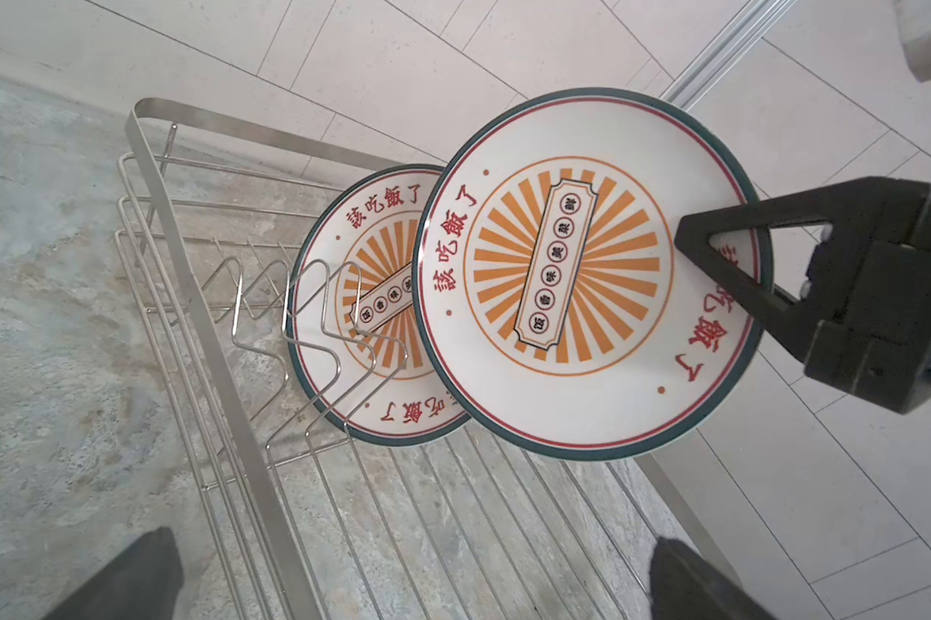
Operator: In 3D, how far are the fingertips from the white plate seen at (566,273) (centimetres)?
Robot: 20.6
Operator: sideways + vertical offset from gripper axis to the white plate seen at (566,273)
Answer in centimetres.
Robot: 8.7 right and 3.7 down
